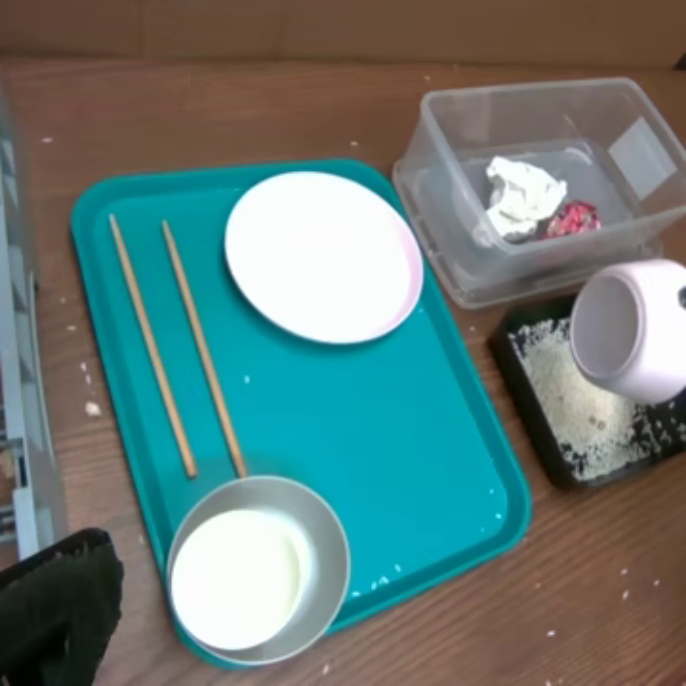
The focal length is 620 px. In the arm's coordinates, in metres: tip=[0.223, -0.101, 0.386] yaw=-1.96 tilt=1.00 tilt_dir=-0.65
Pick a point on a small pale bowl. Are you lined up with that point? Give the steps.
Small pale bowl: at (273, 494)
Spot straight below the gripper: (205, 645)
Error right in the image ≈ 0.031 m
Error up in the image ≈ 0.100 m
Image right, in the arm's axes = (cos(yaw), sin(yaw)) = (cos(-1.96), sin(-1.96)) = (-0.379, -0.925)
Image up, in the arm's axes = (-sin(yaw), cos(yaw)) = (0.925, -0.379)
Move = error right * image right + error up * image up = 0.031 * (-0.379, -0.925) + 0.100 * (0.925, -0.379) = (0.081, -0.067) m
New position = tip + move = (0.223, -0.101) + (0.081, -0.067) = (0.304, -0.168) m
Distance to move = sqrt(0.081^2 + (-0.067)^2) = 0.105 m
Lined up (within 0.02 m)? 0.105 >= 0.02, so no
